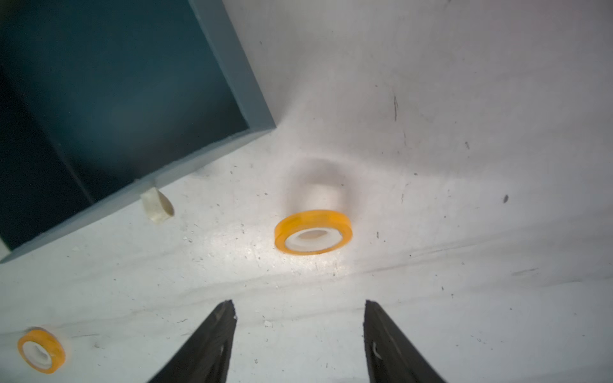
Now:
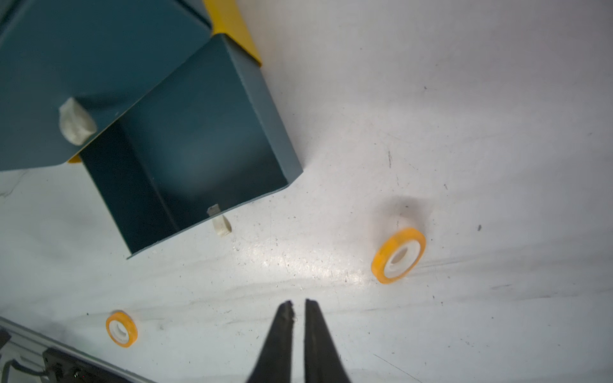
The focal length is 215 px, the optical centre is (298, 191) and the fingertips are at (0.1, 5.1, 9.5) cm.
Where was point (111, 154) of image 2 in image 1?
out of view
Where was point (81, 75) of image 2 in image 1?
out of view
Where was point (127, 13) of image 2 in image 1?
out of view
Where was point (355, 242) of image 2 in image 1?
[347, 224]
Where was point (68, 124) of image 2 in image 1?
out of view
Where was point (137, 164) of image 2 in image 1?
[31, 122]
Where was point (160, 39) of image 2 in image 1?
out of view
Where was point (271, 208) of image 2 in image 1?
[233, 182]
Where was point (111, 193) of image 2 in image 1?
out of view
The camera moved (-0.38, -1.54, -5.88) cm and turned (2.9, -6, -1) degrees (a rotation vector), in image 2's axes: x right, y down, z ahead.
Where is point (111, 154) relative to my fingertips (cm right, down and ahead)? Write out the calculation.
Match in image 1: out of view, so can't triangulate
Depth by eye ≈ 23.3 cm
Right of the camera ≈ -20.4 cm
Down from the camera ≈ -3.7 cm
From the fingertips = (right, down, depth) - fingertips = (-20.4, -3.7, 23.3) - (0.1, 5.1, 9.5) = (-20.5, -8.8, 13.8) cm
Between the fingers? no
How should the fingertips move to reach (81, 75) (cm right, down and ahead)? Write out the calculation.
Match in image 1: out of view, so can't triangulate
Depth by eye ≈ 12.0 cm
Right of the camera ≈ -12.2 cm
Down from the camera ≈ -6.1 cm
From the fingertips = (right, down, depth) - fingertips = (-12.2, -6.1, 12.0) - (0.1, 5.1, 9.5) = (-12.3, -11.2, 2.5) cm
Between the fingers? no
